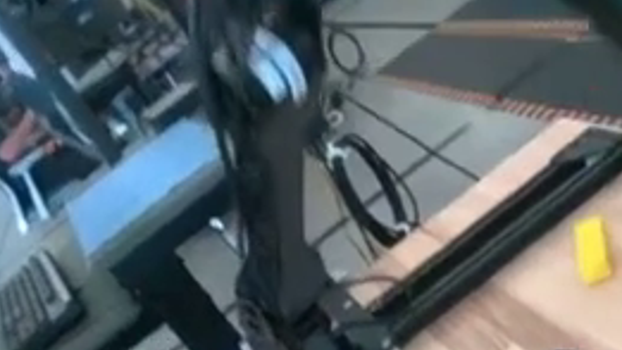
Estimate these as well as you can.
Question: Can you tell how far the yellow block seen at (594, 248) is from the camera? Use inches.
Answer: 27.5

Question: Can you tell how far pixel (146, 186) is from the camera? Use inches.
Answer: 50.9

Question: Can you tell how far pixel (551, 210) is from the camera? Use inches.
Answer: 31.3

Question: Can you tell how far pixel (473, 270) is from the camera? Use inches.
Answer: 30.8

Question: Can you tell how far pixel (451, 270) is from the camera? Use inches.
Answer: 31.7

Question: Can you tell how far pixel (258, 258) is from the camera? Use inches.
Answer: 25.8

